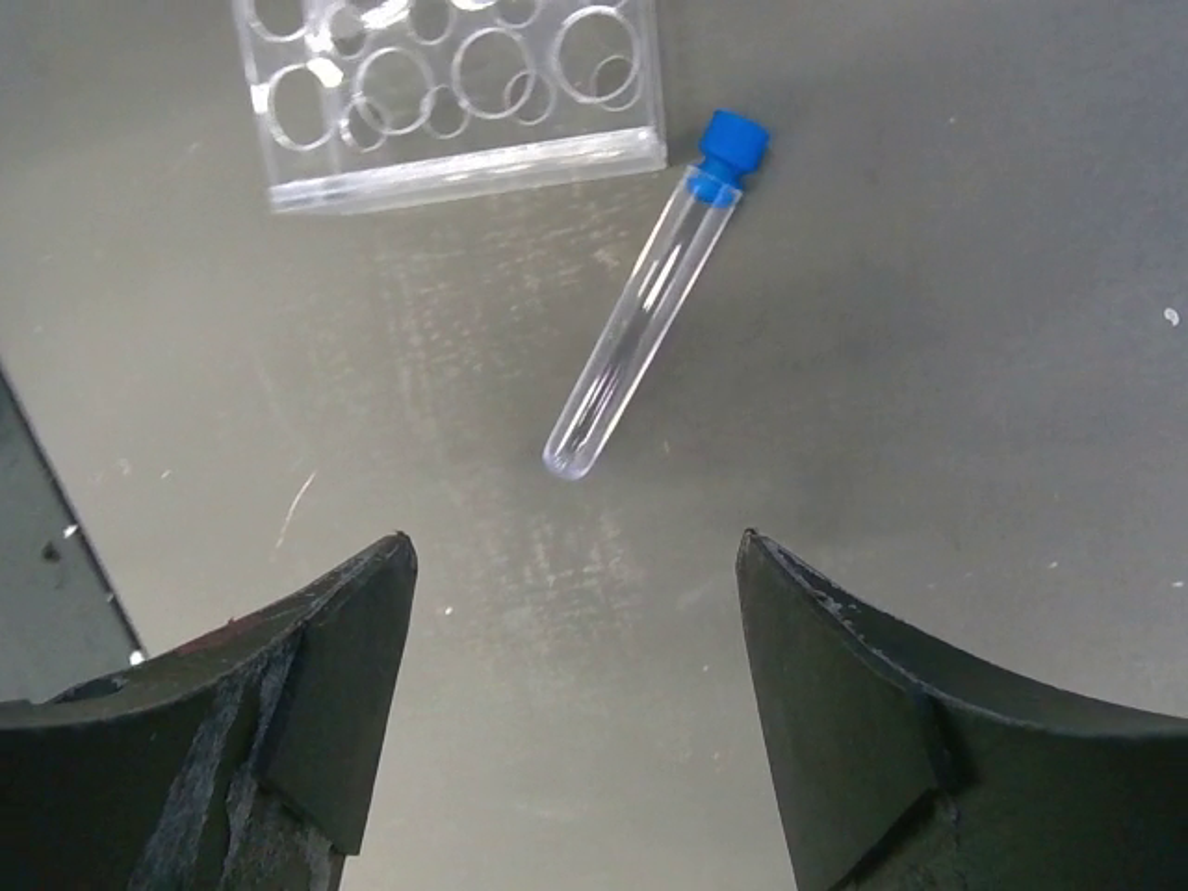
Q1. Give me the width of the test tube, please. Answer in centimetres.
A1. Around 1.3 centimeters

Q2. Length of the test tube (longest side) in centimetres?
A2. Around 9.1 centimeters

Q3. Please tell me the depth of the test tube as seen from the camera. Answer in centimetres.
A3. Around 16.1 centimeters

